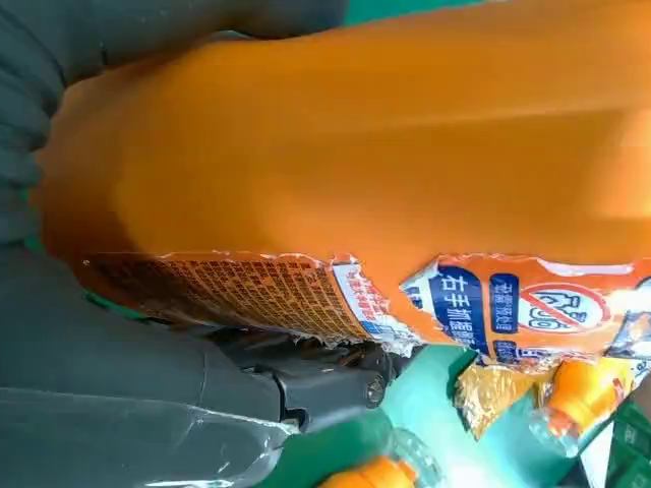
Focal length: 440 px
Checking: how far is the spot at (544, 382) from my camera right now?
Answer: 51.7 cm.
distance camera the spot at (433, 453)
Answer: 44.8 cm.
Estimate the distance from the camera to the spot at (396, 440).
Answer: 39.5 cm.
